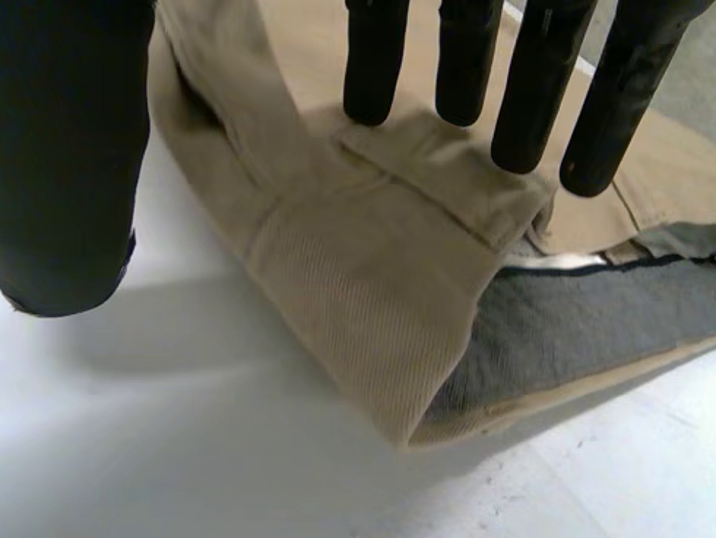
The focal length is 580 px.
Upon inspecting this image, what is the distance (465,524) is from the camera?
0.124 meters

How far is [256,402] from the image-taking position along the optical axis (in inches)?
4.95

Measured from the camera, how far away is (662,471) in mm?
165

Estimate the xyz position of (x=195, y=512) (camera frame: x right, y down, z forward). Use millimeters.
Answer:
(-30, 44, 105)

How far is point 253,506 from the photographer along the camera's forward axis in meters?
0.109

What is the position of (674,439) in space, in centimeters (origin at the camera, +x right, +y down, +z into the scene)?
(10.0, 5.4, 17.8)

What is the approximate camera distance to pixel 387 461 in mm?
128

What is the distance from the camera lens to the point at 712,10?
559mm

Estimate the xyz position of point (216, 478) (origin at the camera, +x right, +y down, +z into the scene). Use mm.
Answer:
(-27, 40, 111)

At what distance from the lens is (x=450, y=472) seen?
132mm

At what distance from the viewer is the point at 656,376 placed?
0.197m

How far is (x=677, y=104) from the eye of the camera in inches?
23.39

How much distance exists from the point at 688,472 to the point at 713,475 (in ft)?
0.038

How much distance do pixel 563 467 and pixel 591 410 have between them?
1.08 inches
